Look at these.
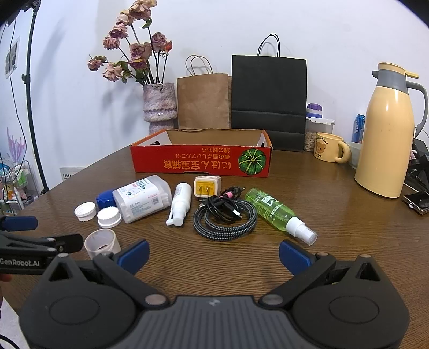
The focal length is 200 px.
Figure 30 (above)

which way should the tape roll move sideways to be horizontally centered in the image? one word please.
right

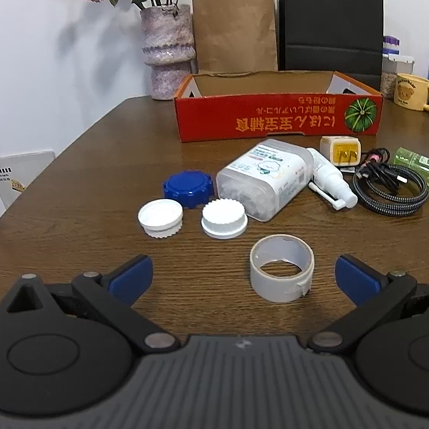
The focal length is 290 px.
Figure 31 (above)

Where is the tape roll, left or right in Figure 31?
right

